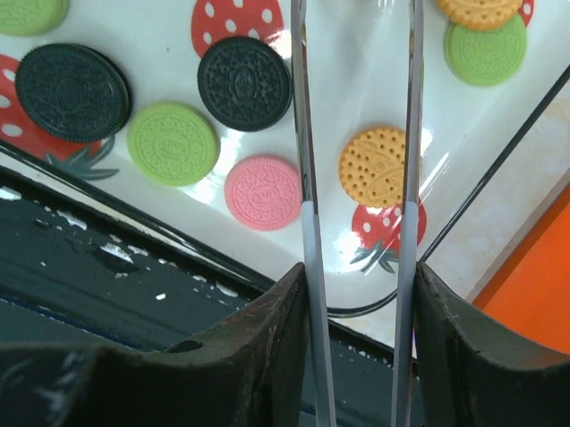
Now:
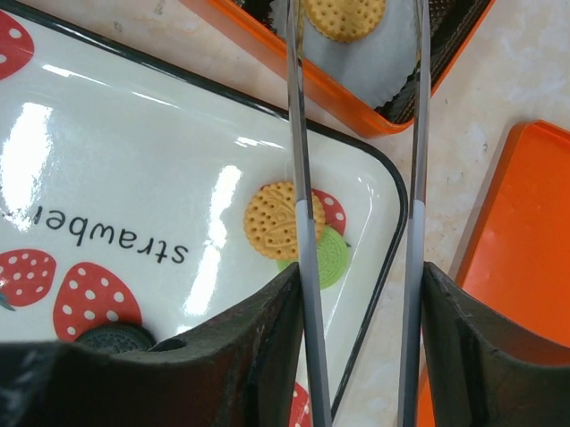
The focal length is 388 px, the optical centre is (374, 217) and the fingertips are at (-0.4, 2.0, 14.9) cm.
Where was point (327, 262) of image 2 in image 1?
[500, 56]
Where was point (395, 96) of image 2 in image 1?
out of view
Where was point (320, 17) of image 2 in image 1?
out of view
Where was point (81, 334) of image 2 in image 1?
[217, 42]
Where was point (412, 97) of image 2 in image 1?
out of view
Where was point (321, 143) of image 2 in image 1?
out of view
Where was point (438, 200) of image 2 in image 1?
out of view
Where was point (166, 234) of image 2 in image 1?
out of view
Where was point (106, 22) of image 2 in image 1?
out of view
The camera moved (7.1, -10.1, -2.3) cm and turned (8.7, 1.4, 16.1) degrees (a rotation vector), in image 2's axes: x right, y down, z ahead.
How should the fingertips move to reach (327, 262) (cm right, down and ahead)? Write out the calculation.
Match in image 1: (500, 56)
Lens distortion: small
With the camera's turn undone = (500, 56) rotated by (-8.7, -1.4, -16.1) degrees = (445, 96)
Parallax in y = 96 - 262 = -166 px
Pixels from centre = 96 - 217 = -121 px
Depth = (focal length * move down - pixels from centre * move ahead) / parallax = (388 * (-10.1) - (-121) * (-2.3)) / (-166) = (-3918.8 - 278.3) / (-166) = -4197.1 / (-166) = 25.3 cm
Right of the camera = (x - centre x) * depth / focal length = (327 - 374) * 25.3 / 388 = -3.1 cm
Down from the camera = (y - centre y) * depth / focal length = (262 - 217) * 25.3 / 388 = 2.9 cm
From the fingertips = (right, down, depth) - fingertips = (-3.1, 2.9, 25.3) - (-0.4, 2.0, 14.9) = (-2.7, 0.9, 10.4) cm
If I closed now, would that point be between the fingertips? no
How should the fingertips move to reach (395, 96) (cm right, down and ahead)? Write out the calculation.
Match in image 1: out of view, so can't triangulate
Depth by eye: about 24.1 cm
Right of the camera = (x - centre x) * depth / focal length = (395 - 374) * 24.1 / 388 = 1.3 cm
Down from the camera = (y - centre y) * depth / focal length = (96 - 217) * 24.1 / 388 = -7.5 cm
From the fingertips = (right, down, depth) - fingertips = (1.3, -7.5, 24.1) - (-0.4, 2.0, 14.9) = (1.7, -9.5, 9.2) cm
If I closed now, would that point be between the fingertips? no
